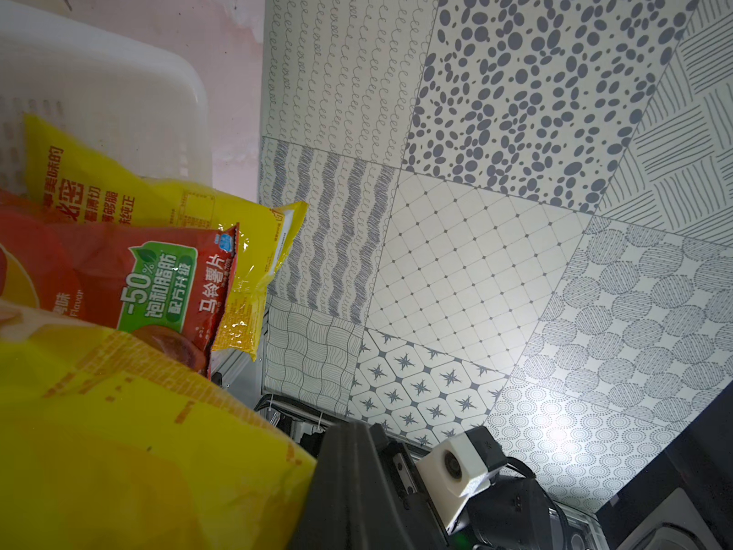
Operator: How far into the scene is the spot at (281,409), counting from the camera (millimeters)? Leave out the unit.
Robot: 895
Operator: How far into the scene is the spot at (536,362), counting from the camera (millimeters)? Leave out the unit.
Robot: 695
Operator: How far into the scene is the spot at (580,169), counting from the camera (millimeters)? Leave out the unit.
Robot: 538
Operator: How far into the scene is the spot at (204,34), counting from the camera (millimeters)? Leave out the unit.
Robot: 362
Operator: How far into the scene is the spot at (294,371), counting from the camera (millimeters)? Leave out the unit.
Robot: 869
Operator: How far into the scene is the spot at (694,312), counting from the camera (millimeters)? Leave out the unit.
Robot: 590
